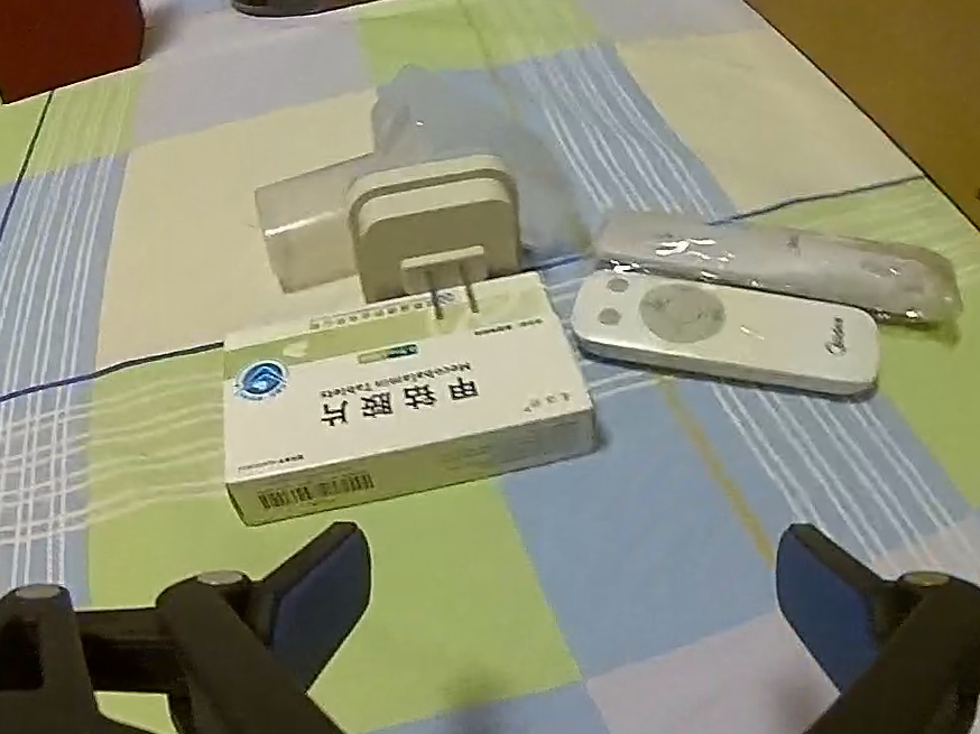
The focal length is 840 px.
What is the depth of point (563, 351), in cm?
27.9
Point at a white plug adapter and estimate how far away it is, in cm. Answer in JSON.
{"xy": [432, 225], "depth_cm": 28.6}
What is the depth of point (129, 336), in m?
0.31
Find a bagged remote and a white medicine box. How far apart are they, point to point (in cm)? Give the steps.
Bagged remote: pixel (776, 265), depth ≈ 32.0 cm
White medicine box: pixel (404, 410), depth ≈ 26.0 cm
Offset across the image ≈ 14.2 cm
Depth offset = 32.0 − 26.0 = 6.0 cm
Distance = √(offset across the image² + depth offset²) = √(14.2² + 6.0²) = 15.4 cm
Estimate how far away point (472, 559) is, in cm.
24.8
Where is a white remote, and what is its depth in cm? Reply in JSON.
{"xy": [726, 334], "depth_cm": 29.9}
